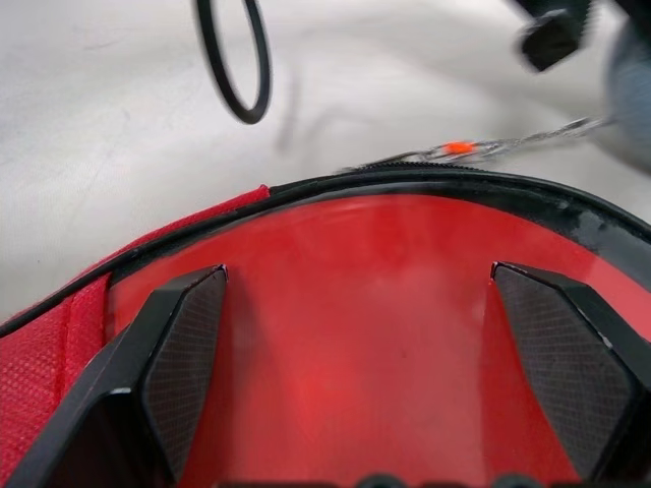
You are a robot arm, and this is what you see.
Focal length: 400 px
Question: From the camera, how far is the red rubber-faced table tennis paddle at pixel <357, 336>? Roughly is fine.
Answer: roughly 4 in

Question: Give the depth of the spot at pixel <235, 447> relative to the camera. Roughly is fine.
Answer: roughly 3 in

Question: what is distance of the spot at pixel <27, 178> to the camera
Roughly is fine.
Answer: roughly 6 in

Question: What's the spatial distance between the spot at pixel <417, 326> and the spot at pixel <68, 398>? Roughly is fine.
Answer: roughly 3 in

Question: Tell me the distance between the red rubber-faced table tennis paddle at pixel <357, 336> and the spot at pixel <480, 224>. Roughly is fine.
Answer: roughly 2 in

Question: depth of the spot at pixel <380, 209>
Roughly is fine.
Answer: roughly 5 in

